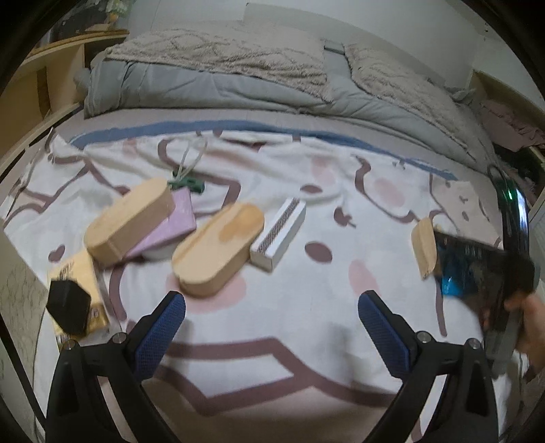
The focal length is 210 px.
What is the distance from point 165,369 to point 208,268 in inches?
2.96

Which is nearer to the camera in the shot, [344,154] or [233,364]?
[233,364]

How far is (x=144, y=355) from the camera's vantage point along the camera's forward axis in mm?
62

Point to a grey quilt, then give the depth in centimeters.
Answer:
(204,85), 41.6 centimeters

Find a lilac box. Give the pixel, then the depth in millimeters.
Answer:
(174, 225), 157 millimeters

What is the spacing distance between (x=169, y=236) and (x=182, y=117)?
368 mm

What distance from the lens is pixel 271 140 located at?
25.1 cm

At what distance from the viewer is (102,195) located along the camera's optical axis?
0.179m

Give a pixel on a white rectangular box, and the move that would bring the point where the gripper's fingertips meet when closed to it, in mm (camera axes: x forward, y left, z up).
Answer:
(278, 235), offset (32, -6, 34)

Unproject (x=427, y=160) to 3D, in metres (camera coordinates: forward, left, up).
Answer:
(0.467, -0.467, 0.220)

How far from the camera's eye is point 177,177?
0.673ft

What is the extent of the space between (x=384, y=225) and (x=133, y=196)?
25.5 centimetres

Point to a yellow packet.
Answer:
[82,273]

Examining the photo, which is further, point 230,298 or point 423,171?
point 423,171

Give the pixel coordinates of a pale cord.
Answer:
(181,169)

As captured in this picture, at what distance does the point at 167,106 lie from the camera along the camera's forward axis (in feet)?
1.375

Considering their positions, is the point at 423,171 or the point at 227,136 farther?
the point at 423,171

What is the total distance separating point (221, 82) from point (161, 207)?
456mm

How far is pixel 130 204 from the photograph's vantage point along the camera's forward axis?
0.143 m

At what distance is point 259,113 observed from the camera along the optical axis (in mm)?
450

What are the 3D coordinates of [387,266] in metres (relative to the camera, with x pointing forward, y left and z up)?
(0.177, -0.112, -0.031)

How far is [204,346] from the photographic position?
0.115 meters
